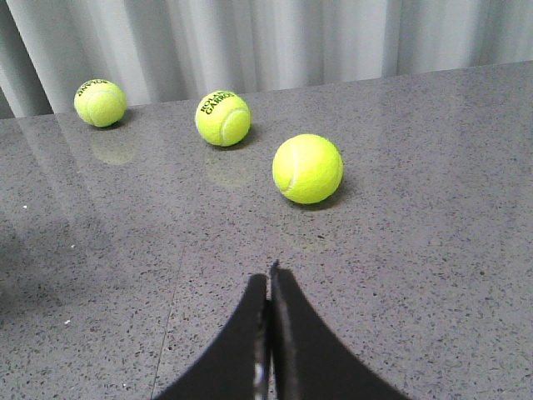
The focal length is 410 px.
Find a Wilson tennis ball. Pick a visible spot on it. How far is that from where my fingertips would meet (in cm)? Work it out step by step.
Where the fingertips would meet: pixel (274, 303), depth: about 11.7 cm
Wilson tennis ball: pixel (222, 118), depth: about 47.6 cm
Forward = object depth - fingertip depth = 47.6 - 11.7 = 35.9 cm
Right of the fingertips: about -5.1 cm
Down from the fingertips: about -11.5 cm
Distance = sqrt(forward^2 + right^2 + down^2) = sqrt(35.9^2 + (-5.1)^2 + (-11.5)^2) = 38.0 cm
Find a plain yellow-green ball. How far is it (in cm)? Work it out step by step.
Pixel: (308, 162)
Opposite edges: (272, 168), (342, 168)
Apparent size = 342 - 272 = 70 px
Physical size: about 6.5 cm
Distance = focal length * physical size / apparent size = 410 * 6.5 / 70 = 38.1 cm
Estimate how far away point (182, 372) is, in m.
0.271
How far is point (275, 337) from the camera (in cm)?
9.2
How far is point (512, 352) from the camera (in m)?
0.258
